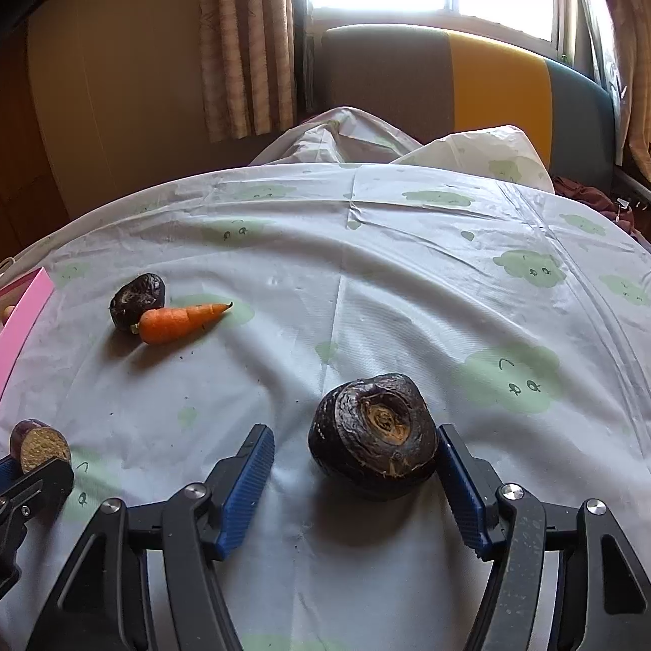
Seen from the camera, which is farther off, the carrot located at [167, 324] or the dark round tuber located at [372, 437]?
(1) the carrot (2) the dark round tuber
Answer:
(1) the carrot
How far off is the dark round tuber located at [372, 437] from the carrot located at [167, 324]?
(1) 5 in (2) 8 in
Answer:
(1) 5 in
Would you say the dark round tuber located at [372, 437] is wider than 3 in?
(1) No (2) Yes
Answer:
(1) No
